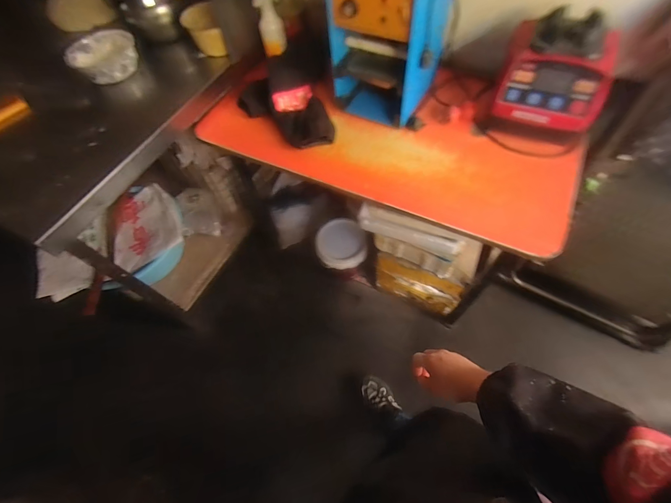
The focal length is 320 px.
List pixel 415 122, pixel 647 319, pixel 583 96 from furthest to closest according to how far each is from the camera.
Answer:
pixel 647 319, pixel 415 122, pixel 583 96

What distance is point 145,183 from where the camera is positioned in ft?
5.29

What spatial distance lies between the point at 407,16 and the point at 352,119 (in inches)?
11.59

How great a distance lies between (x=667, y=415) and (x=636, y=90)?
3.782 feet

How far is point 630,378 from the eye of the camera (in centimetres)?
121.1

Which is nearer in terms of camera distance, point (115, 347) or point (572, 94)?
point (572, 94)

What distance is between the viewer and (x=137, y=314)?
149.9 cm

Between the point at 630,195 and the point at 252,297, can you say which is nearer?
the point at 630,195

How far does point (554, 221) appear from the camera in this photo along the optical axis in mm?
691

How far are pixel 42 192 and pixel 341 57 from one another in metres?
0.90

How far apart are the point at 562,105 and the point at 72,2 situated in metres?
1.82

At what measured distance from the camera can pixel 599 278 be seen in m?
1.10

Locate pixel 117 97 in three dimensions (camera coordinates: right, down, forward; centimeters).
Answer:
(-71.1, -50.3, 105.6)

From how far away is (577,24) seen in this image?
2.319 ft

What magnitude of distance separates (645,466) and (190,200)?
146.6cm

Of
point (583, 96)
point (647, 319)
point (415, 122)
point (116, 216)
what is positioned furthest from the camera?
point (116, 216)

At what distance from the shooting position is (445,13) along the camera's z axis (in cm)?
82.1

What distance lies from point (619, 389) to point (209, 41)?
6.171 ft

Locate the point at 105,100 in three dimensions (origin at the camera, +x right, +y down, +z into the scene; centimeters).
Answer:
(-74.1, -48.8, 104.2)

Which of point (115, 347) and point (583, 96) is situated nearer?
point (583, 96)

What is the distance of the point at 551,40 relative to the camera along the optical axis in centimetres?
69.0

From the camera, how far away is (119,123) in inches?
42.86

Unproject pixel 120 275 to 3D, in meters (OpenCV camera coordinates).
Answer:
(-0.629, 0.069, 0.947)
